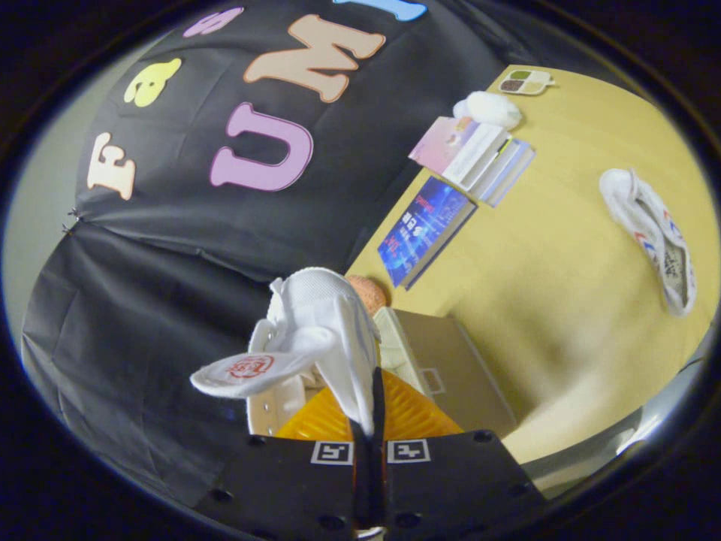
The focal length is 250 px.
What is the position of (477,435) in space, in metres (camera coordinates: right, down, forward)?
(0.041, 0.067, 0.061)

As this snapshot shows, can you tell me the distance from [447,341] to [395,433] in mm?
285

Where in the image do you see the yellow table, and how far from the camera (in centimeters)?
(558, 300), 27.3 centimeters

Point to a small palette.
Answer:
(527, 80)

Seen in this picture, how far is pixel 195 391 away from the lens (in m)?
0.549

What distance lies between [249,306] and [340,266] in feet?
1.348

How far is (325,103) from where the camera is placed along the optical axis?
22.14 inches

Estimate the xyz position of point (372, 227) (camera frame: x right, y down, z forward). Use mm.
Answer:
(43, -188, 919)

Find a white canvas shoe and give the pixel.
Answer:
[314, 330]

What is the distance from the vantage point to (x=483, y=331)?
1.212ft

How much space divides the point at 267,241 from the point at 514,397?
0.903m

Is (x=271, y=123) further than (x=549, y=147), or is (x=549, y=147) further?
(x=271, y=123)

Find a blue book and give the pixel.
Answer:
(424, 229)

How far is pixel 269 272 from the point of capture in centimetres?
97.0

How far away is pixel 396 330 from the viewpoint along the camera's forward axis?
294 millimetres

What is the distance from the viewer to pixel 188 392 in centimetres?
53.0

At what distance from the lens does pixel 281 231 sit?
2.821 ft

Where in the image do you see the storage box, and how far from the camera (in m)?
(454, 361), 0.296 m

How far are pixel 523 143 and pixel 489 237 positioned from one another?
24.4 centimetres

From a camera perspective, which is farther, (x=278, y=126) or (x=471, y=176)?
(x=278, y=126)

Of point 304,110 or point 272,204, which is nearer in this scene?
point 304,110

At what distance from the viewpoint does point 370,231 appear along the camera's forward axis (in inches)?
36.52
